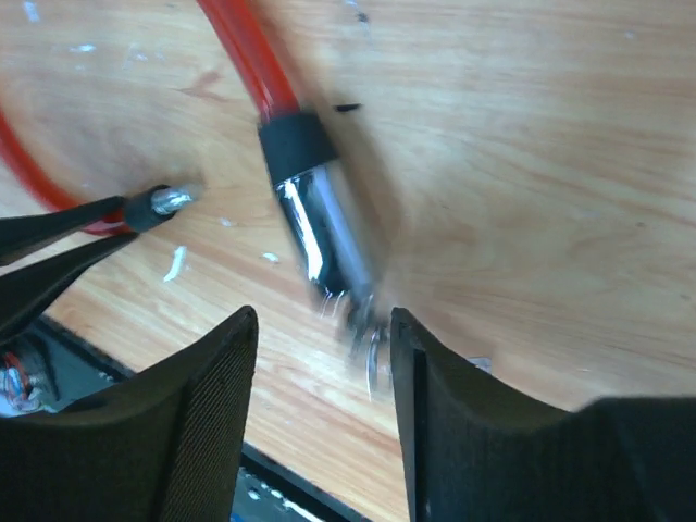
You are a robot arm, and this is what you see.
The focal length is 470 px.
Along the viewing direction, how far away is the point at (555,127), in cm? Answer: 11.6
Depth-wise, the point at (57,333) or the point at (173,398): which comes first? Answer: point at (173,398)
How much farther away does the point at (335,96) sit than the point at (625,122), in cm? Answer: 3.9
